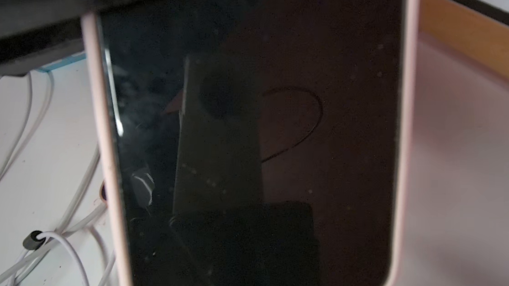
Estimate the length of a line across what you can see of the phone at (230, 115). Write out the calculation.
Physical size: about 7.5 cm
Edges: (96, 115), (411, 115)
Size in the image = 411 - 96 = 315 px
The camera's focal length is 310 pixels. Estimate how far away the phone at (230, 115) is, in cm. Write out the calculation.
Distance = focal length * physical size / size in the image = 310 * 7.5 / 315 = 7.4 cm
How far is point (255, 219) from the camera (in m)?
0.08
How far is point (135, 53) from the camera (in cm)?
6.8
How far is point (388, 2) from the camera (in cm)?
7.1
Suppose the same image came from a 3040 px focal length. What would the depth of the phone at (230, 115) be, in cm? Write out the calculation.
Distance = focal length * physical size / size in the image = 3040 * 7.5 / 315 = 72.4 cm
